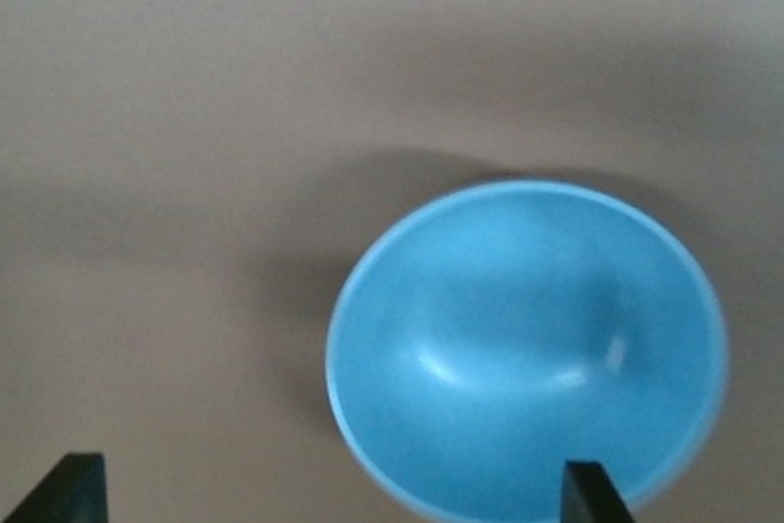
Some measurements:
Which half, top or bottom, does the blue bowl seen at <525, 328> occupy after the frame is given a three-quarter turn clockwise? Top.
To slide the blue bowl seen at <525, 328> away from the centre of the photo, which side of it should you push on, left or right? Left.
